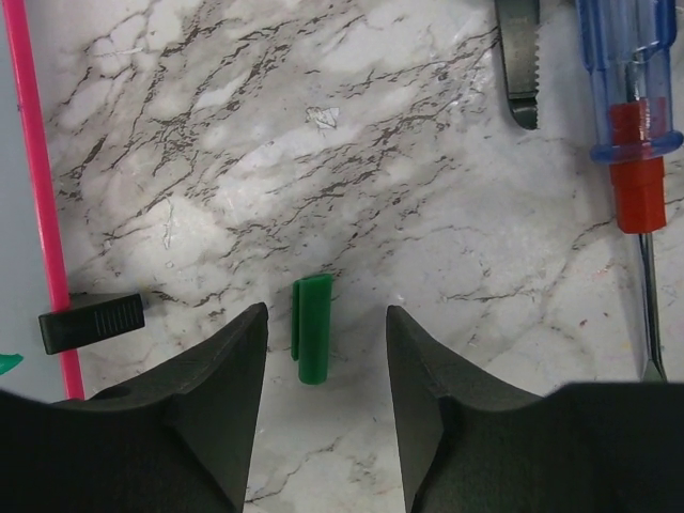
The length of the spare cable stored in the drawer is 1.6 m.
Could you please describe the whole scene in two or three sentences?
A small green cap-like piece lies on a marbled white and grey surface, between two dark gripper fingers. On the right are a screwdriver with a clear blue and red handle and part of a metal tool with a serrated edge. On the left is a pale grey board with a pink border and a black ridged piece on its edge.
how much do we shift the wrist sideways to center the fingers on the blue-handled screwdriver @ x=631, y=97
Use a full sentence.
To line the gripper up with the blue-handled screwdriver @ x=631, y=97, it needs to move 9.0 centimetres to the right.
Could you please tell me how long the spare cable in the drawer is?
The spare cable in the drawer is 1.6 m long.
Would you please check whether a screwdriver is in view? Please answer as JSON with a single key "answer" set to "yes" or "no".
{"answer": "yes"}
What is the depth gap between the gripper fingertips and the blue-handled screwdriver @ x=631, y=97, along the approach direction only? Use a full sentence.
Measured along the approach axis, the fingertips are short of the blue-handled screwdriver @ x=631, y=97 by 3.2 centimetres.
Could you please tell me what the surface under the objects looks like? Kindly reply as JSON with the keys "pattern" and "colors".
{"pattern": "marble-like veining", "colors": ["white", "grey"]}
